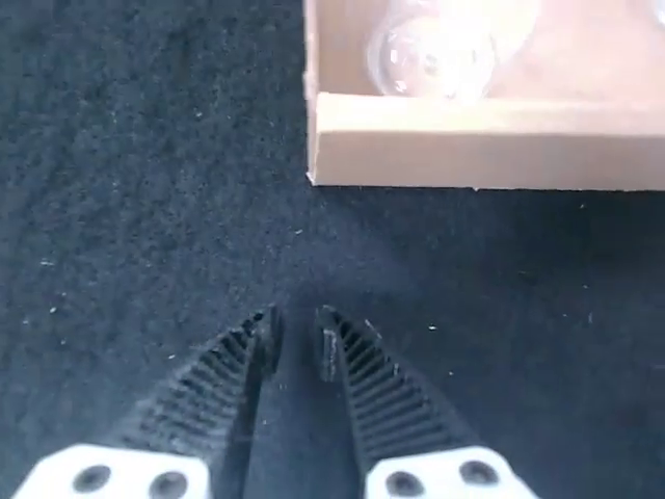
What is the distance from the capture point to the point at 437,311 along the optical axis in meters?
0.135

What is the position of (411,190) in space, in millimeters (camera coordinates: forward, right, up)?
(143, 26, 16)

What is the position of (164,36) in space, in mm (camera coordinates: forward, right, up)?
(143, -49, 63)

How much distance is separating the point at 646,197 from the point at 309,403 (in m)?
0.117

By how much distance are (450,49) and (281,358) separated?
0.104m

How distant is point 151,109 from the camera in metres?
0.141

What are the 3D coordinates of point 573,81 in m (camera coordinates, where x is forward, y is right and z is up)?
(0.145, 0.075, 0.050)

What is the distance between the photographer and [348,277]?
139 mm

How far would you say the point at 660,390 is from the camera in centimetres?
13.6

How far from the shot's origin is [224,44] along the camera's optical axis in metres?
0.143

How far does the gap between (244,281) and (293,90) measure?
0.195 ft

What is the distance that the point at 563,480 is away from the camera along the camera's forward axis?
0.432ft

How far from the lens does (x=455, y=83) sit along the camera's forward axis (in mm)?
142

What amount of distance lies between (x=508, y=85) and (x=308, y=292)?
88mm

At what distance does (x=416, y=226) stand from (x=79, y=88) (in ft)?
0.357

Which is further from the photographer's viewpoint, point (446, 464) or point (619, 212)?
point (619, 212)

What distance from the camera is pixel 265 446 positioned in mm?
126

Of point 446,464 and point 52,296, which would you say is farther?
point 52,296

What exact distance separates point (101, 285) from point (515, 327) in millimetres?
119

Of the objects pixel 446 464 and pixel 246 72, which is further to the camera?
pixel 246 72

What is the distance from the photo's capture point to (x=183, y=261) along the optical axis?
13.8cm
